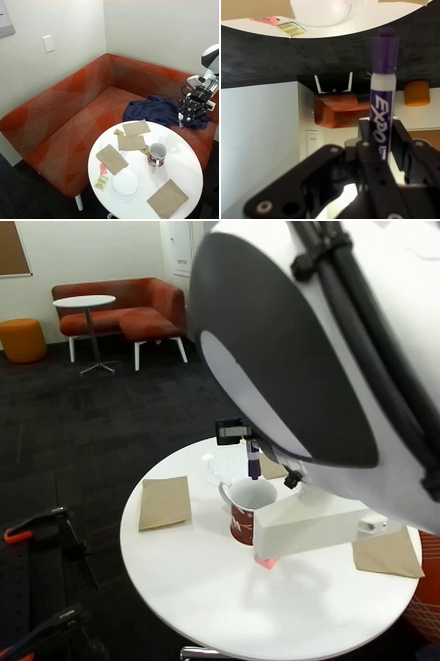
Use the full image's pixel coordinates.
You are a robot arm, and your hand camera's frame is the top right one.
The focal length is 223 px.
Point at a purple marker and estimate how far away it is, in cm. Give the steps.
Location: (384, 82)
Opposite edges: (370, 95), (393, 95)
Size in the image = 393 - 370 = 23 px
Physical size: about 1.6 cm
Distance = focal length * physical size / size in the image = 223 * 1.6 / 23 = 15.5 cm
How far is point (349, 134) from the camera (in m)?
4.69
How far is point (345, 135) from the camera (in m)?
4.70
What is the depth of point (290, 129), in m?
3.56
